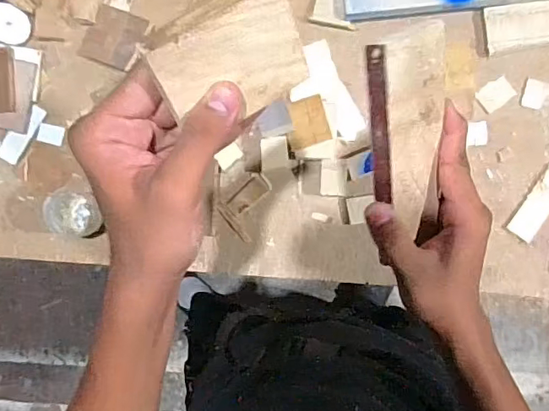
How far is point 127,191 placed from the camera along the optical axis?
262mm

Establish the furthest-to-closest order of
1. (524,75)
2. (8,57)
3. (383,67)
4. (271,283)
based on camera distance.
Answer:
1. (271,283)
2. (8,57)
3. (524,75)
4. (383,67)

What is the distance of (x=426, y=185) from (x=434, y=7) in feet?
1.535

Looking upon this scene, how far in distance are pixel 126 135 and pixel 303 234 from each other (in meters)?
0.489

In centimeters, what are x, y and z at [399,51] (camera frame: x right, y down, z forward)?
(7.2, -8.6, 28.8)

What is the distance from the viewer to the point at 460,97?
715 mm

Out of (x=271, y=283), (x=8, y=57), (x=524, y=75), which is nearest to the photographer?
(x=524, y=75)

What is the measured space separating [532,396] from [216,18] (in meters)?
1.500

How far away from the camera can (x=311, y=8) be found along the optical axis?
0.770m

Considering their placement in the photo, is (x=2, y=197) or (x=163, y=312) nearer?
(x=163, y=312)

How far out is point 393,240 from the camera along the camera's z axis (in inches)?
12.69

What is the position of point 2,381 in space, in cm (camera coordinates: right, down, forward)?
(-84.7, 55.4, 155.8)

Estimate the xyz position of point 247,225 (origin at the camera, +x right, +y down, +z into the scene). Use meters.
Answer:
(-0.039, 0.033, 0.740)

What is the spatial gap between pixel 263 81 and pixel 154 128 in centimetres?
6.4

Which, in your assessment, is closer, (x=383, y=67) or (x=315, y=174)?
(x=383, y=67)

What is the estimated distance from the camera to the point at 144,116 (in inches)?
10.58

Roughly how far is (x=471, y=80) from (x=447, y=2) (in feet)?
0.368

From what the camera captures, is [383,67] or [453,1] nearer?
[383,67]

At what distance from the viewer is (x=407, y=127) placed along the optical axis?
0.313 meters

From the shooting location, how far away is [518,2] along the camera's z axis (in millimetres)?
711

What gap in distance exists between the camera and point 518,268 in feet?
2.262

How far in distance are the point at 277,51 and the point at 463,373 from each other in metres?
0.265

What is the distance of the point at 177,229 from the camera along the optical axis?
257mm
